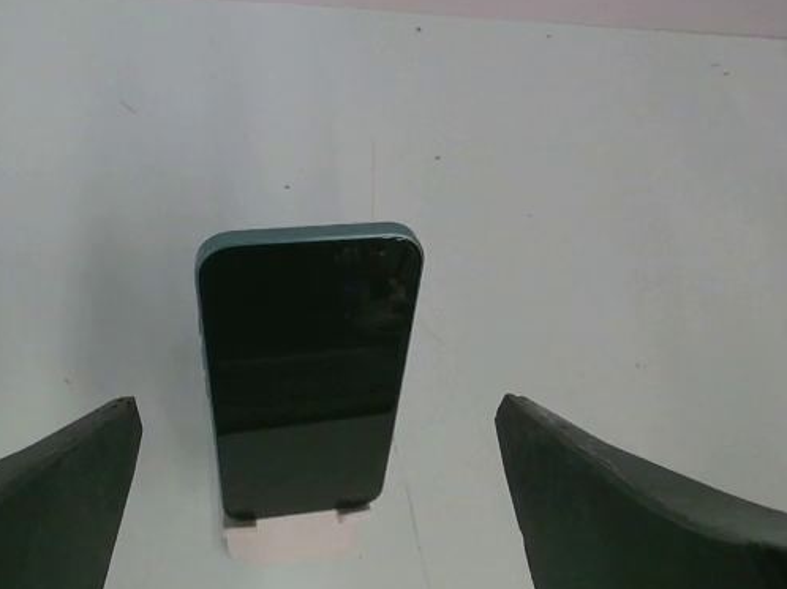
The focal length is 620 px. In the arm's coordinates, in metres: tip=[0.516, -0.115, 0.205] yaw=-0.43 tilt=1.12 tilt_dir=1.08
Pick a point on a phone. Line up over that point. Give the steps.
Phone: pixel (307, 307)
Spot straight below the gripper: (290, 425)
Gap right in the picture ≈ 0.003 m
Gap up in the picture ≈ 0.035 m
Picture right, in the arm's axes = (cos(yaw), sin(yaw)) = (cos(-0.43), sin(-0.43)) = (0.909, -0.417)
Picture up, in the arm's axes = (-sin(yaw), cos(yaw)) = (0.417, 0.909)
Move = gap right × picture right + gap up × picture up = 0.003 × (0.909, -0.417) + 0.035 × (0.417, 0.909) = (0.017, 0.031) m
New position = tip + move = (0.516, -0.115) + (0.017, 0.031) = (0.533, -0.084) m
Length of the move = √(0.017² + 0.031²) = 0.035 m
Lined up before moving (within 0.02 m)? 0.035 ≥ 0.02, so no
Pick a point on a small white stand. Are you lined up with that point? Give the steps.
Small white stand: pixel (324, 532)
Spot straight below the gripper: (290, 425)
Gap right in the picture ≈ 0.026 m
Gap up in the picture ≈ -0.049 m
Picture right, in the arm's axes = (cos(yaw), sin(yaw)) = (cos(-0.43), sin(-0.43)) = (0.909, -0.417)
Picture up, in the arm's axes = (-sin(yaw), cos(yaw)) = (0.417, 0.909)
Move = gap right × picture right + gap up × picture up = 0.026 × (0.909, -0.417) + (-0.049) × (0.417, 0.909) = (0.003, -0.055) m
New position = tip + move = (0.516, -0.115) + (0.003, -0.055) = (0.519, -0.170) m
Length of the move = √(0.003² + (-0.055)²) = 0.055 m
Lined up (within 0.02 m)? 0.055 ≥ 0.02, so no
